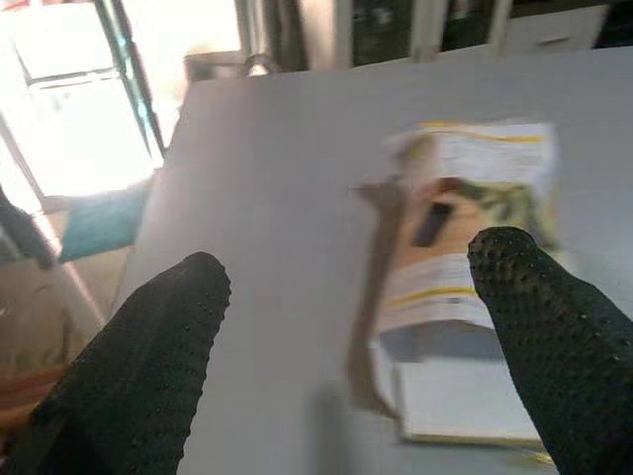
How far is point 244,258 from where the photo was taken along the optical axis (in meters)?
0.263

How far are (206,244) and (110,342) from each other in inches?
8.54

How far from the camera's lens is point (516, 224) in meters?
0.196

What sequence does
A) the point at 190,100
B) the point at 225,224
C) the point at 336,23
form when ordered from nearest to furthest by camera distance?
the point at 225,224, the point at 190,100, the point at 336,23

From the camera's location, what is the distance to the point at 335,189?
317 millimetres

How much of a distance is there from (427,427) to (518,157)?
15.0 centimetres

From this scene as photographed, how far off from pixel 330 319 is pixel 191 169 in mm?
211

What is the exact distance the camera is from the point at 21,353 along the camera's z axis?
831mm

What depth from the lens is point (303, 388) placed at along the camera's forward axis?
189mm

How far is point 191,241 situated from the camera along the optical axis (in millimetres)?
281

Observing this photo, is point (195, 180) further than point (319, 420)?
Yes

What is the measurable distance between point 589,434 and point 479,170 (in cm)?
17.1

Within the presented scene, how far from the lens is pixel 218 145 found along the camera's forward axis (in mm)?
390

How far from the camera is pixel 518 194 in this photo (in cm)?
20.5

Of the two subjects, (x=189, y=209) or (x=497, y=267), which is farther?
(x=189, y=209)

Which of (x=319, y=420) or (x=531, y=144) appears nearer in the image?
(x=319, y=420)

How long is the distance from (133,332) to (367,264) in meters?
0.195

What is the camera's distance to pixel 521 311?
81mm

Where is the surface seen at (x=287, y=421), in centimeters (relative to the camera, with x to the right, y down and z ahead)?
(-1.4, 8.3, 17.8)

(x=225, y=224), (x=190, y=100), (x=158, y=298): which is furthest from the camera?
(x=190, y=100)

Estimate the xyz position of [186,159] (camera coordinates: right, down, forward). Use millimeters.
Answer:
(-122, -71, 374)

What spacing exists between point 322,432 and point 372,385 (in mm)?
32

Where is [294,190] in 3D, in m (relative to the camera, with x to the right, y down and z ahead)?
(-0.019, -0.036, 0.320)
